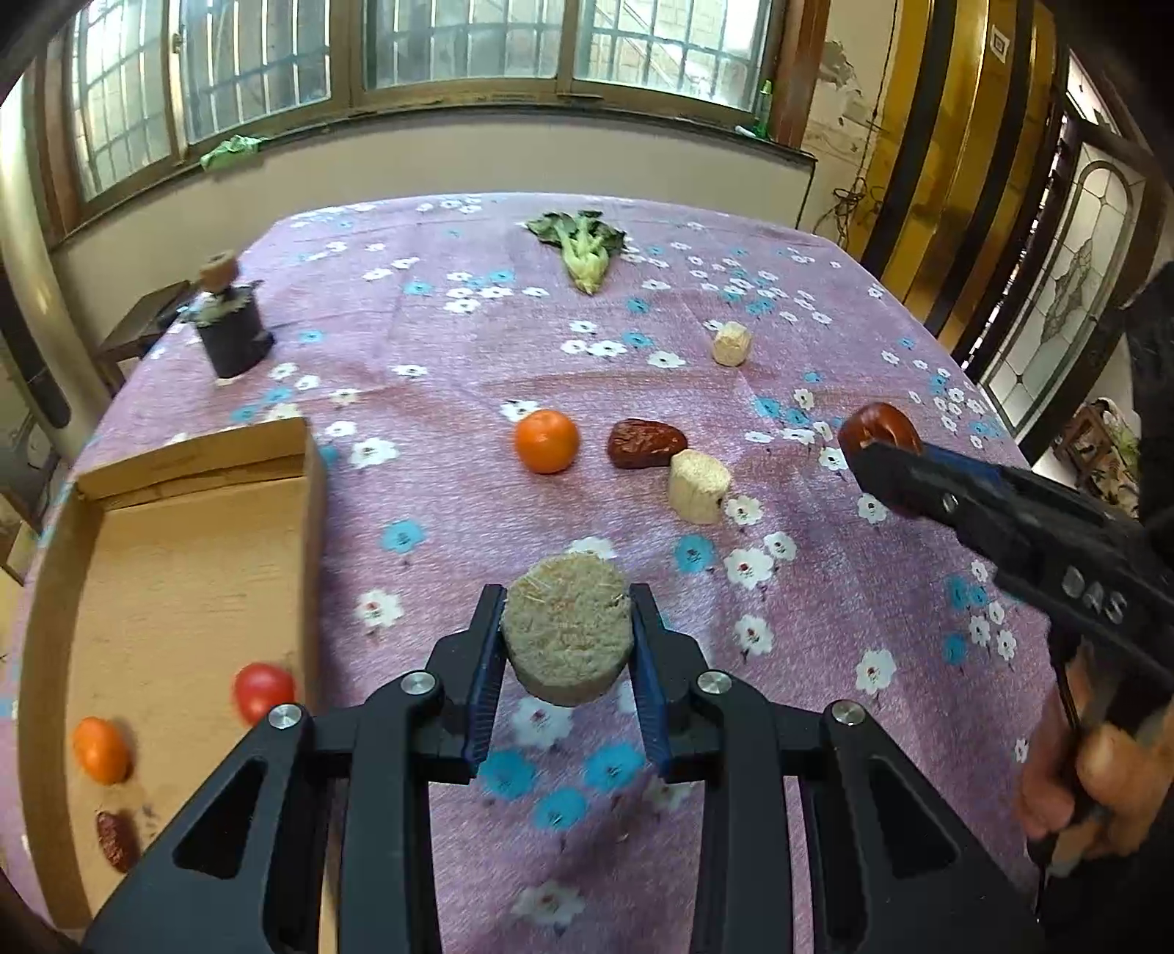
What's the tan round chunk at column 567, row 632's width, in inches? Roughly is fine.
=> roughly 1 inch
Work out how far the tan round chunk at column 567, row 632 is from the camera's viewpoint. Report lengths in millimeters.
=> roughly 97 millimeters
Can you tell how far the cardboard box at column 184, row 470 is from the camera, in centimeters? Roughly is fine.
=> roughly 19 centimeters
